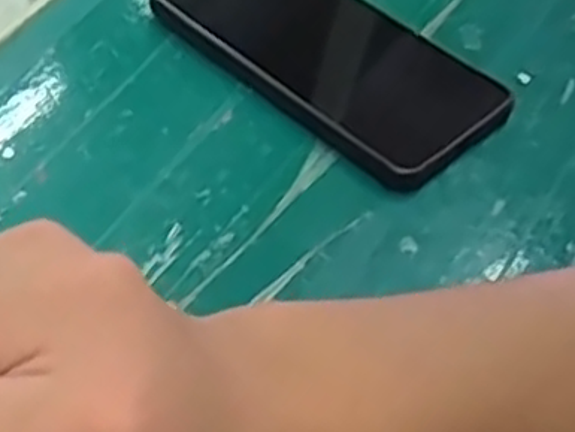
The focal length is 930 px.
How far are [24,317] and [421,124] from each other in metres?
0.305

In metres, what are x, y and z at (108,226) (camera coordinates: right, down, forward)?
(-0.074, 0.004, 0.379)

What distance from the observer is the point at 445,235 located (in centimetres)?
39.1

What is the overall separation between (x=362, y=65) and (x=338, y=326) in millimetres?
221

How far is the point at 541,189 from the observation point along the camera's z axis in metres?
0.413

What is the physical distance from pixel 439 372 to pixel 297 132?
184mm

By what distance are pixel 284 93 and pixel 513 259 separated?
0.120 metres

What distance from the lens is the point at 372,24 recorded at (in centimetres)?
45.9

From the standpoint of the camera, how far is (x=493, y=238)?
0.392m

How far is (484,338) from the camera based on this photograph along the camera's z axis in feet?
0.888

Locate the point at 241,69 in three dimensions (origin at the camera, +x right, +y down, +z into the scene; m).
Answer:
(-0.022, -0.067, 0.432)

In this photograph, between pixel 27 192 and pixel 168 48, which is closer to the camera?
pixel 27 192

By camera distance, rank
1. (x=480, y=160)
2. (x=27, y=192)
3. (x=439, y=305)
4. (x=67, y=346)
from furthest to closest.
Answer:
(x=480, y=160), (x=27, y=192), (x=439, y=305), (x=67, y=346)

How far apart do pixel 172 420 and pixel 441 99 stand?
0.987ft

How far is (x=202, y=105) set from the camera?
1.402 ft

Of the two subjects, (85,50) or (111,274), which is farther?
(85,50)

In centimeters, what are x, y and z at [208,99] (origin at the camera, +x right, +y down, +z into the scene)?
(-3.7, -5.4, 43.1)

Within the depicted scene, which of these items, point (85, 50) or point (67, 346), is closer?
point (67, 346)

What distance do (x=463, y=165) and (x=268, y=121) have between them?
0.280 ft

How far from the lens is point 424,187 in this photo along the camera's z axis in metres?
0.403

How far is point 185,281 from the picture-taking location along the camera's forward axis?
36.2cm

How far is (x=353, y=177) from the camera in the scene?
0.409 metres

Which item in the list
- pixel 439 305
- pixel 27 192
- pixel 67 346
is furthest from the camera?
pixel 27 192
